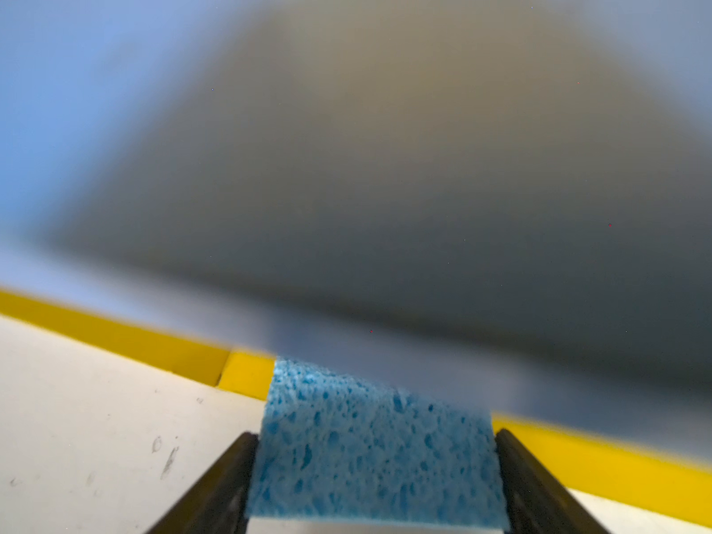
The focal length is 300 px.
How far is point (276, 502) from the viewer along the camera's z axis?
0.077 meters

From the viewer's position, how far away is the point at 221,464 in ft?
0.256

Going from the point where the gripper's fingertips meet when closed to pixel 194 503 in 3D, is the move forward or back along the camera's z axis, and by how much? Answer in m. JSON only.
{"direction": "back", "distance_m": 0.029}

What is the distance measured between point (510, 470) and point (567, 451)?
0.056m

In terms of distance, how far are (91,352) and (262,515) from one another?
142 millimetres

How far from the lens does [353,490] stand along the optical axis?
0.254ft

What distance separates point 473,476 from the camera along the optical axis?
78 mm

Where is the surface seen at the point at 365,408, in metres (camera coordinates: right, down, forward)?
(0.003, 0.036, 0.083)

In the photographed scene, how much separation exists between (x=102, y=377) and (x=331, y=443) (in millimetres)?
140

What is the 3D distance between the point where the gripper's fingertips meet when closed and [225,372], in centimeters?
7.7

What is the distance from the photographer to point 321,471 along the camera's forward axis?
3.11 inches

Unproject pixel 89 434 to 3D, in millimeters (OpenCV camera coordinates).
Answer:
(-121, 71, 146)

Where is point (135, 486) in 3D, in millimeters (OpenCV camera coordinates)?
(-92, 87, 134)

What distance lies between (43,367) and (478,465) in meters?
0.208

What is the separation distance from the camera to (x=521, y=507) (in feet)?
0.243

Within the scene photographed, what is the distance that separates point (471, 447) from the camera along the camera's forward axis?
80 mm

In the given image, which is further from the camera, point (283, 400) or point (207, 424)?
point (207, 424)

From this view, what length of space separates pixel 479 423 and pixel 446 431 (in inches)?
0.40

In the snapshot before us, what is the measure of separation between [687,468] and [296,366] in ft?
0.477

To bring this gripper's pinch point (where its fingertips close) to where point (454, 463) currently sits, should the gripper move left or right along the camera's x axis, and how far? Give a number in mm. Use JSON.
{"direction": "right", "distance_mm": 20}

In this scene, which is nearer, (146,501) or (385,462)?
(385,462)

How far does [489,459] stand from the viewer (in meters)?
0.079

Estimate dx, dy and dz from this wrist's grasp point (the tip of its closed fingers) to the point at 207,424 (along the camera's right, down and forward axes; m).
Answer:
(-0.072, 0.018, 0.044)

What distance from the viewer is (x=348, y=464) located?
0.079 metres
